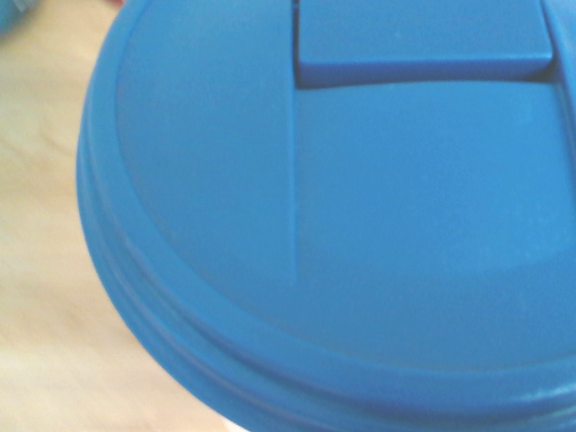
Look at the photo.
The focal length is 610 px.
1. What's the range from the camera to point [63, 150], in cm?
47 centimetres
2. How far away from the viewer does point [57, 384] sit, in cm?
38 centimetres
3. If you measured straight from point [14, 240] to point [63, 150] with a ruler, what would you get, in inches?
3 inches
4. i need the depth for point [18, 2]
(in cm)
53 centimetres
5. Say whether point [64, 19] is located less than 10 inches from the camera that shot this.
no
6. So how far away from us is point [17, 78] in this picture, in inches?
20 inches
